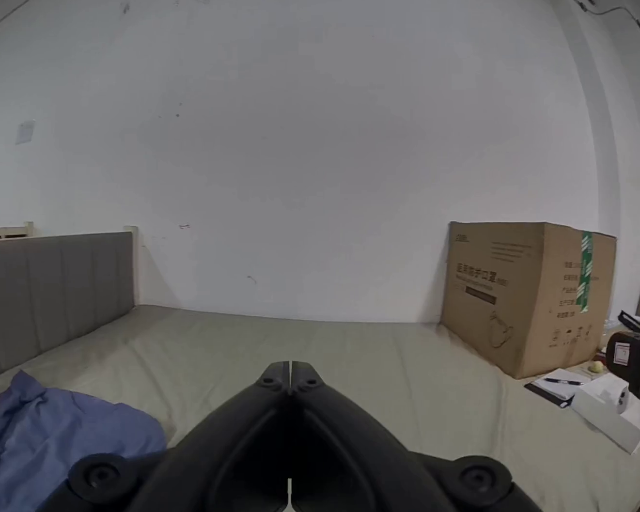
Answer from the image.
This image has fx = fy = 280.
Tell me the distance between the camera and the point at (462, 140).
4 ft.
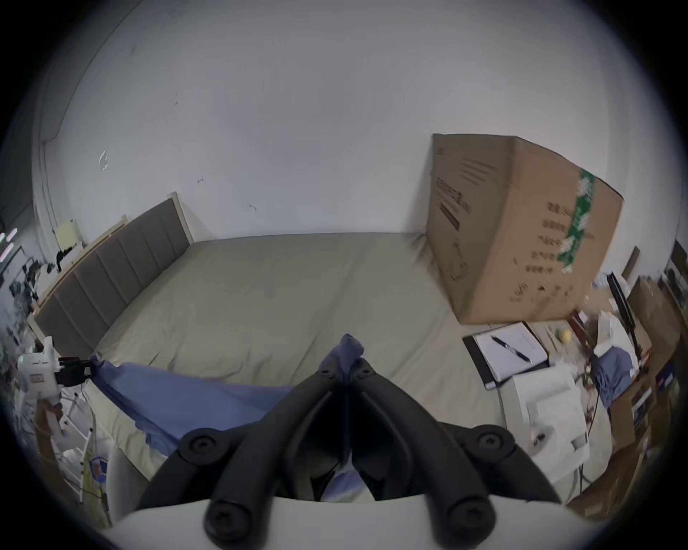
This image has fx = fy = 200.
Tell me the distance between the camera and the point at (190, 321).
2 ft.
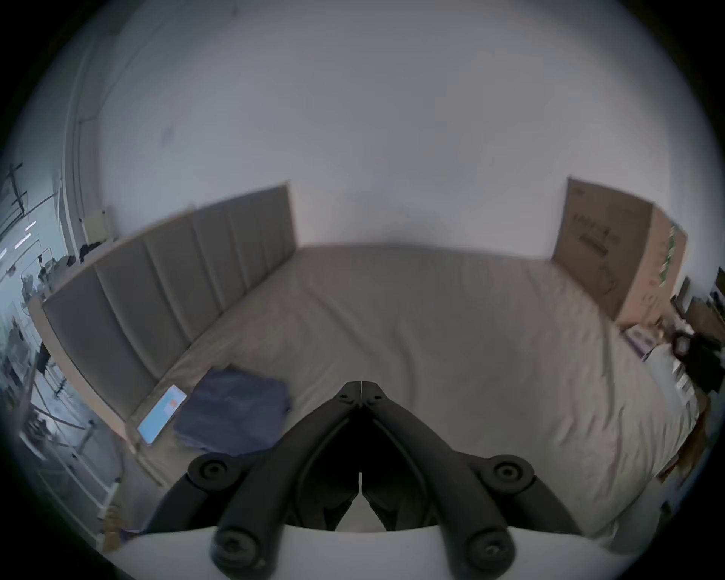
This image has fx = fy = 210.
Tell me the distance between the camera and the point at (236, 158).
3 ft.
